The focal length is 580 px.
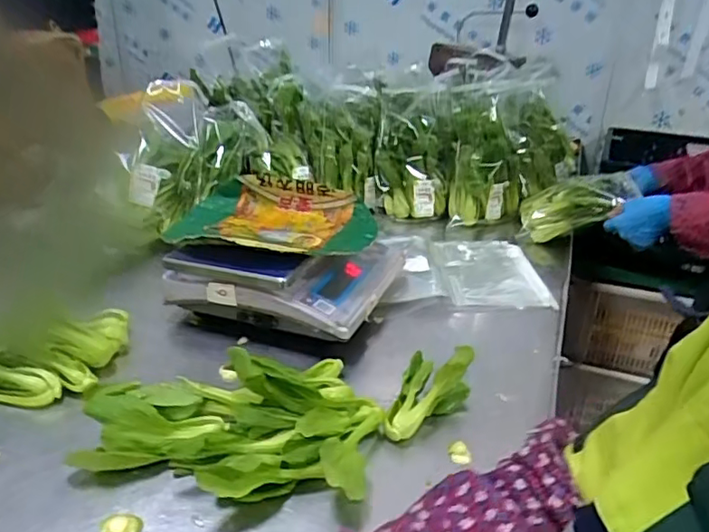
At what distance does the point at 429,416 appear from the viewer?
2.357 ft

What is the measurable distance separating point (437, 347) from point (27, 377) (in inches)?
21.60

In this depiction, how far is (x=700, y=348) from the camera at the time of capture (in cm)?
25.2

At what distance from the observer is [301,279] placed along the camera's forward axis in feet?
2.74

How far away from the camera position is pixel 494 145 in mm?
1311

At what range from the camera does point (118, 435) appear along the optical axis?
2.039ft

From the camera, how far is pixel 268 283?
31.60 inches

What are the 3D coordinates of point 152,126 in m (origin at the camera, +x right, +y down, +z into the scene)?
(-0.385, -0.266, 1.102)

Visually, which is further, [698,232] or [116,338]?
[698,232]

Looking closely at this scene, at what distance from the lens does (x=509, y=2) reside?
231.2 cm

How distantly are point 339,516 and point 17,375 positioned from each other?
0.44 metres

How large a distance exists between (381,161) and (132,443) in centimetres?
82.3

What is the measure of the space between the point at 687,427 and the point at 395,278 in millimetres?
790

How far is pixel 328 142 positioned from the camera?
1251mm

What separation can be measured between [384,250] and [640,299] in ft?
2.82

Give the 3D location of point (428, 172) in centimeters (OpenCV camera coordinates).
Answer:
(16.4, -20.9, 128.8)

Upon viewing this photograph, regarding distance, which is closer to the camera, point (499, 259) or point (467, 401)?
point (467, 401)

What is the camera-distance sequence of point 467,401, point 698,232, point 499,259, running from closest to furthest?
point 467,401
point 698,232
point 499,259

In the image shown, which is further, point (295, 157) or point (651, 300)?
point (651, 300)

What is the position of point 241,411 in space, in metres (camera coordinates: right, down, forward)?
(-0.125, 0.159, 0.634)

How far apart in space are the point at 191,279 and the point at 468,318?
43.4 centimetres

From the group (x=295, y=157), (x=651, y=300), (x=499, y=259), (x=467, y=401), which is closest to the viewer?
(x=467, y=401)

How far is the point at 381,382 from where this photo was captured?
32.74 inches
